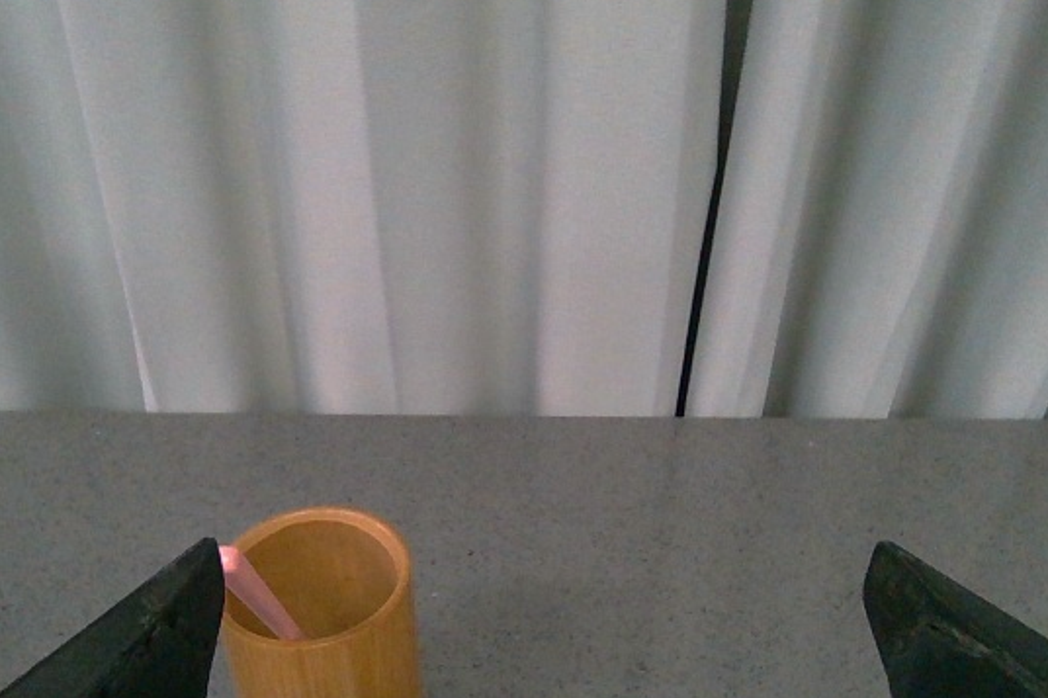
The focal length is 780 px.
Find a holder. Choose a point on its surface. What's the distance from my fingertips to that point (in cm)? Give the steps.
Where the fingertips would meet: pixel (528, 561), depth: about 10.0 cm
Holder: pixel (323, 683), depth: about 28.3 cm
Forward = object depth - fingertip depth = 28.3 - 10.0 = 18.3 cm
Right of the fingertips: about -6.0 cm
Down from the fingertips: about 8.6 cm
Total distance = sqrt(forward^2 + right^2 + down^2) = sqrt(18.3^2 + (-6.0)^2 + 8.6^2) = 21.1 cm
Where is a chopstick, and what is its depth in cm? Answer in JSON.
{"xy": [257, 595], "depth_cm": 23.7}
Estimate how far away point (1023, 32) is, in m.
0.516
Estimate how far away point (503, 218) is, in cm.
59.6
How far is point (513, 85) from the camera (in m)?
0.543
